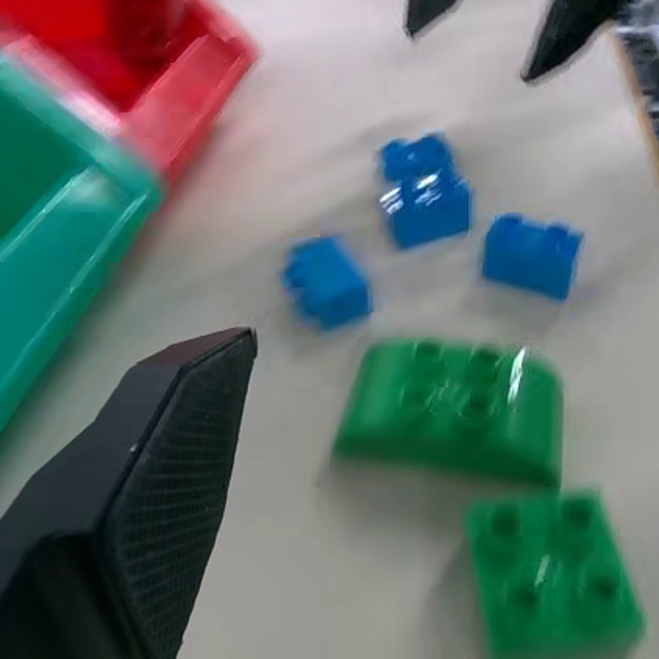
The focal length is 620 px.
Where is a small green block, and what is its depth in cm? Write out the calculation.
Location: (453, 406)
Edge pixels: (352, 391), (561, 422)
Apparent size = sqrt((561 - 352)**2 + (422 - 391)**2) = 211 px
Physical size ~ 6.1 cm
Distance = focal length * physical size / apparent size = 620 * 6.1 / 211 = 17.9 cm
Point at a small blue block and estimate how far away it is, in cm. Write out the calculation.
Location: (530, 256)
Edge pixels: (486, 243), (575, 266)
Apparent size = sqrt((575 - 486)**2 + (266 - 243)**2) = 92 px
Physical size ~ 3.3 cm
Distance = focal length * physical size / apparent size = 620 * 3.3 / 92 = 22.2 cm
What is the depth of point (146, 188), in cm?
22.9
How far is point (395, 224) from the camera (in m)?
0.242
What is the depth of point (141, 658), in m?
0.064
